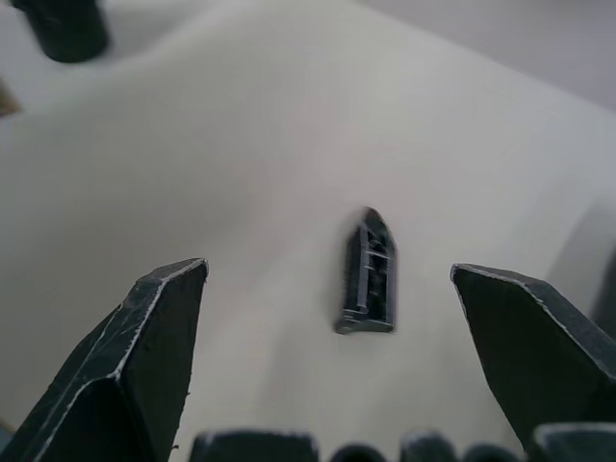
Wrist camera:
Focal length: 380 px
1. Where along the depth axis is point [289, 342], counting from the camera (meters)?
It's roughly 0.168 m from the lens.
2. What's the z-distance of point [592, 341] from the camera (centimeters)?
About 6.1 cm from the camera.
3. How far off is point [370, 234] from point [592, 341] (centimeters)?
They're about 13.4 cm apart.
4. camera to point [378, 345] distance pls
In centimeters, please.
About 17.1 cm.
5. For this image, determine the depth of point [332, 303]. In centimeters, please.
About 18.1 cm from the camera.
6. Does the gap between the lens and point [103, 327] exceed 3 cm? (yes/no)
Yes
